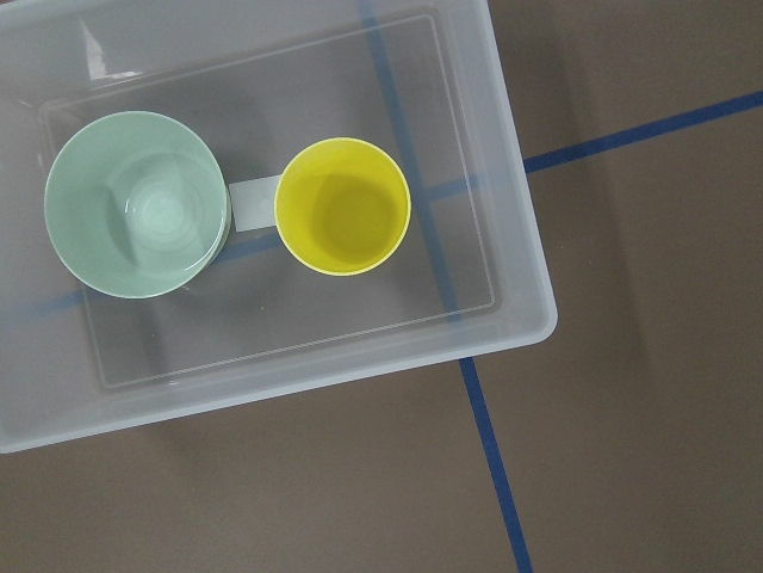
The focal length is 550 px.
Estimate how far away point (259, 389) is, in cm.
30.3
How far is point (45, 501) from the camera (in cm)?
40.5
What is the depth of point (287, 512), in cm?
39.5
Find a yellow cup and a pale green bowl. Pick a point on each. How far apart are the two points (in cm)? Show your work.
Yellow cup: at (342, 196), depth ~ 38.6 cm
Pale green bowl: at (136, 191), depth ~ 39.8 cm
Offset across the image ~ 14.9 cm
Depth offset = 39.8 - 38.6 = 1.2 cm
Distance = sqrt(offset across the image**2 + depth offset**2) = sqrt(14.9**2 + 1.2**2) = 14.9 cm
